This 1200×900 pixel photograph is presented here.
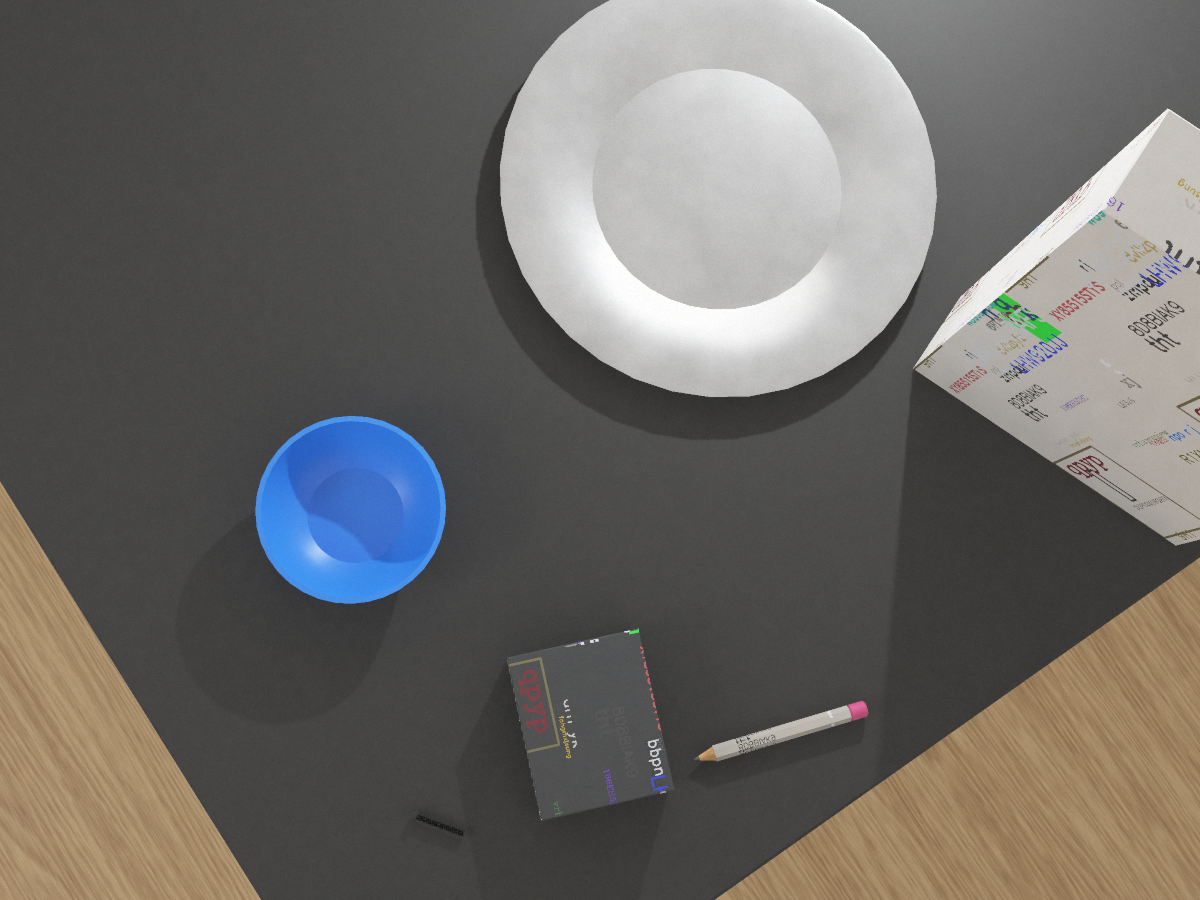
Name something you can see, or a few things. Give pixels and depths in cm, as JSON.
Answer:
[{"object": "pencil", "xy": [785, 732], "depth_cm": 92.2}, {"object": "bolt", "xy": [435, 823], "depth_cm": 90.6}]

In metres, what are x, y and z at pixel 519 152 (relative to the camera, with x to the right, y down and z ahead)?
(-0.048, -0.177, 0.962)

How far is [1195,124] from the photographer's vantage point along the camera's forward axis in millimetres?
1007

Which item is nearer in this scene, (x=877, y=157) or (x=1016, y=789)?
(x=877, y=157)

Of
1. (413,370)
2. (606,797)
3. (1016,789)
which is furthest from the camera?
(1016,789)

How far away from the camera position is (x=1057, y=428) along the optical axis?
91.1 cm

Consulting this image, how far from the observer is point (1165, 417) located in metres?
0.808

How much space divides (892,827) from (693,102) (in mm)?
1090

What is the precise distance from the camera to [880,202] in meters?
0.975

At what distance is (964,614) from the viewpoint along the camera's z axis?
0.948m

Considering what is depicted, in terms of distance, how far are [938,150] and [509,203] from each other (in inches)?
10.52

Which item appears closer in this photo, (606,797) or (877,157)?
(606,797)

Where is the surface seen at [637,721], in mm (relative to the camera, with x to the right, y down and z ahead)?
(21, 151, 896)

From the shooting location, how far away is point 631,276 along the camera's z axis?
3.165 ft

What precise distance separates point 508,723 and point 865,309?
32.1cm

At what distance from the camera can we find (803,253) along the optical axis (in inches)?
38.33

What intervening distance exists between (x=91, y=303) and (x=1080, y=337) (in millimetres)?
557

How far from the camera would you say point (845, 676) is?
3.078ft
